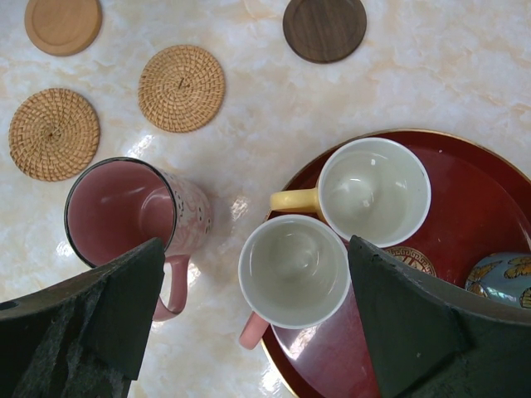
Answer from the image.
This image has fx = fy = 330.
Q1. Work out how far the yellow cup located at (x=374, y=191) is from the camera's viewpoint.
[a] 151 millimeters [b] 692 millimeters [c] 323 millimeters
A1. [c]

Q2. Please estimate how far the red tray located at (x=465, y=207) lies ahead of the gripper tips along its pointing axis.
[a] 57 millimeters [b] 125 millimeters
A2. [b]

Q3. 51 millimeters forward along the gripper axis — would that still leave it short of the pink cup located at (x=294, y=270)?
[a] Yes [b] No
A3. [a]

Q4. Estimate how far the blue patterned cup located at (x=502, y=278) sits to the left or right of the gripper tips.
[a] left: 203 millimeters [b] right: 203 millimeters
A4. [b]

Q5. How much lateral travel brings the tool tip in line with the yellow cup located at (x=374, y=191)?
[a] right: 113 millimeters [b] left: 113 millimeters
A5. [a]

